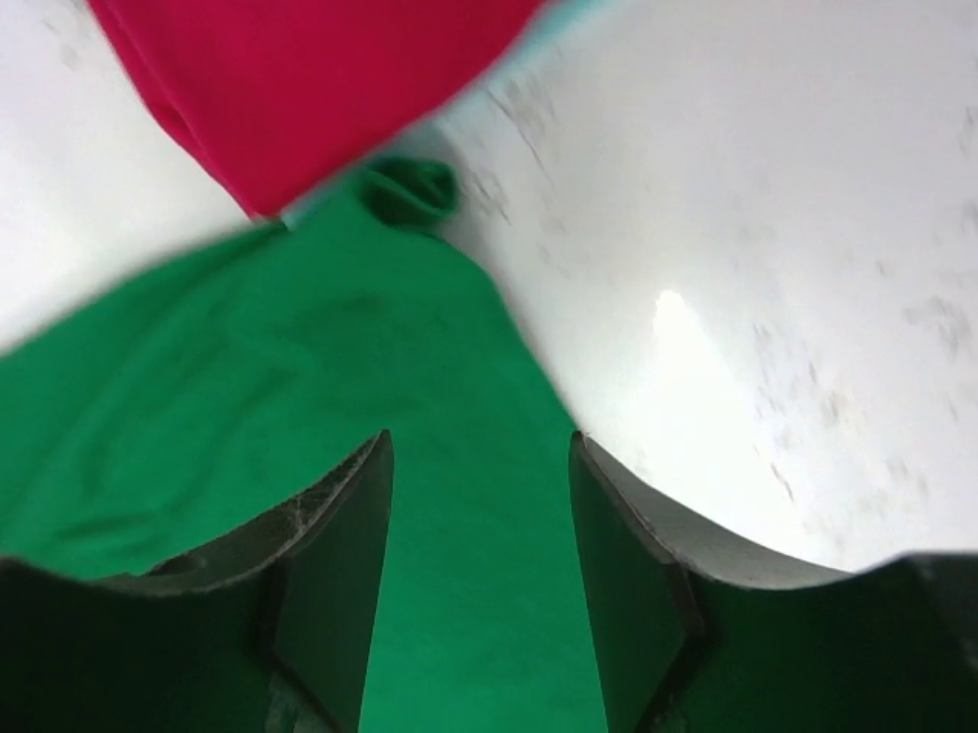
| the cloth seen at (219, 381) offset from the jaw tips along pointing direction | 6.5 cm |
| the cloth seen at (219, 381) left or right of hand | left |
